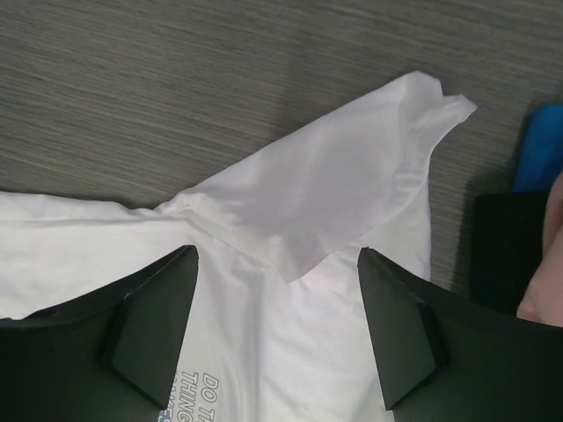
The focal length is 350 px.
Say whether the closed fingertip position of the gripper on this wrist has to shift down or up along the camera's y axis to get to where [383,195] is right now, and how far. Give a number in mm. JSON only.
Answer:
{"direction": "up", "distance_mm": 27}

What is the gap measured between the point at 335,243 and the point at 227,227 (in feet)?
0.217

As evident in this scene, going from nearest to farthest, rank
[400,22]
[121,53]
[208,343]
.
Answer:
[400,22]
[121,53]
[208,343]

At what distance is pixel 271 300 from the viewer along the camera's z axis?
0.799 feet

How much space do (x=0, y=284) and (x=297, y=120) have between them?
0.874ft

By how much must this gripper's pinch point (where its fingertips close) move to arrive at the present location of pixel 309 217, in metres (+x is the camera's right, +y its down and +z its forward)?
(0.018, -0.014, 0.044)

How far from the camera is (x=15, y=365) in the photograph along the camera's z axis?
0.054 m

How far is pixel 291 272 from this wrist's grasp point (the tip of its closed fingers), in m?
0.041

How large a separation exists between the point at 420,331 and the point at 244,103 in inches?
7.00

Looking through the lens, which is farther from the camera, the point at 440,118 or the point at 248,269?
the point at 248,269

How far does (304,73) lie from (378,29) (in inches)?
1.95

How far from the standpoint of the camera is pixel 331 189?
0.707 ft

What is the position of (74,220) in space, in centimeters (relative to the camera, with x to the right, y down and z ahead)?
(-15.2, 0.7, 24.8)

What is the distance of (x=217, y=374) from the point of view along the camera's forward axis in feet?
0.855

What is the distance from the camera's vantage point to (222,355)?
25.6 cm

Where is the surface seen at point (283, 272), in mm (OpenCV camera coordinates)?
(0, 34, 189)

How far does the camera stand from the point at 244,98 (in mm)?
220

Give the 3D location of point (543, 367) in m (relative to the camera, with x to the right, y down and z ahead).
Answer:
(0.038, 0.023, 0.050)

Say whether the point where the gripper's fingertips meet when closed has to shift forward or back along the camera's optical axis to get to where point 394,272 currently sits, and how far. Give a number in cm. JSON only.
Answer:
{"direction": "back", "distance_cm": 4.2}

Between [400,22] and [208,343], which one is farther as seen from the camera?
[208,343]

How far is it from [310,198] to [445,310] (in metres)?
0.143

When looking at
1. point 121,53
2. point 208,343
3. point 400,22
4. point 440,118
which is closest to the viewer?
point 440,118

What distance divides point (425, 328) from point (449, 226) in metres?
0.156

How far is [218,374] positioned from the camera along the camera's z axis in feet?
0.854

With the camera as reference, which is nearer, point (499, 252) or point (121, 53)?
point (499, 252)

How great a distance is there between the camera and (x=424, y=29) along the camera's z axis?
198mm

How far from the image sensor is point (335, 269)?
0.232 metres
